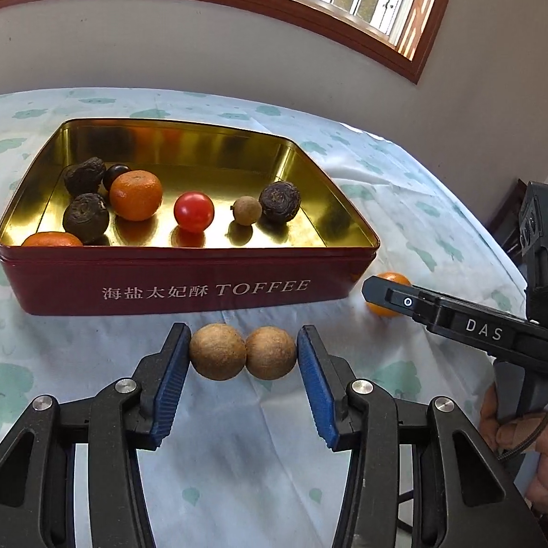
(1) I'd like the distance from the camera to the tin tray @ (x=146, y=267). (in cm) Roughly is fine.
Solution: 13 cm
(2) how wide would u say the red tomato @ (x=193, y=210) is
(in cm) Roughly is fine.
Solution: 3 cm
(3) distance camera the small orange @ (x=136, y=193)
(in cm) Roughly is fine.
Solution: 19 cm
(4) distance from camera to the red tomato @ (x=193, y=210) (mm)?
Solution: 201 mm
